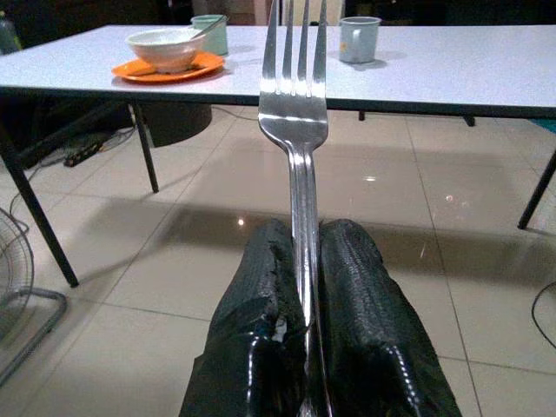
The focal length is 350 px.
Judging by eye, point (459, 367) is 884 mm from the camera.
Of the fork at (294, 96) and point (162, 244), the one nearer the lens is the fork at (294, 96).
From the lens, point (5, 155) is about 847 mm away.
